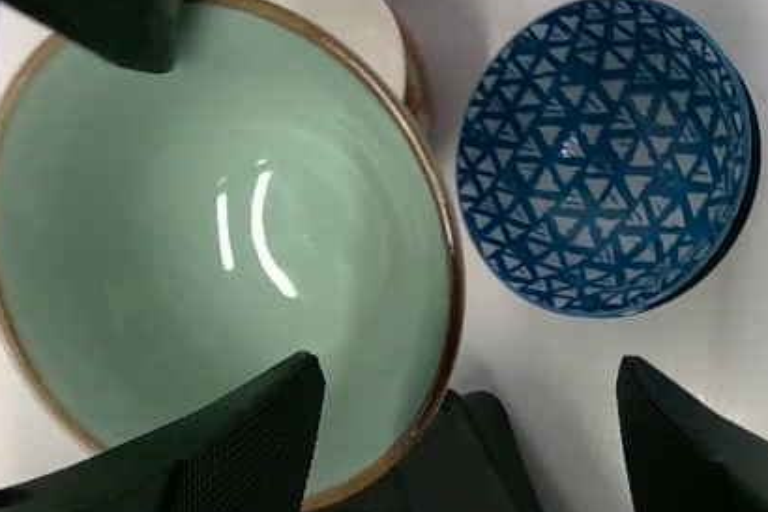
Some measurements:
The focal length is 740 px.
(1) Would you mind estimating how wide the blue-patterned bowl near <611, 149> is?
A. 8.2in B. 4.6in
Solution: B
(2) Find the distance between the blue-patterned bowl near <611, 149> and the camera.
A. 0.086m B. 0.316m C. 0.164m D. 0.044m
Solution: B
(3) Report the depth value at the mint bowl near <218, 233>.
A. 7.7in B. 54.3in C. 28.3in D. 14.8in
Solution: A
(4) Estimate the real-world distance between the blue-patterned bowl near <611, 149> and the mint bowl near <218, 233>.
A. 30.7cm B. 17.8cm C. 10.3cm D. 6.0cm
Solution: B
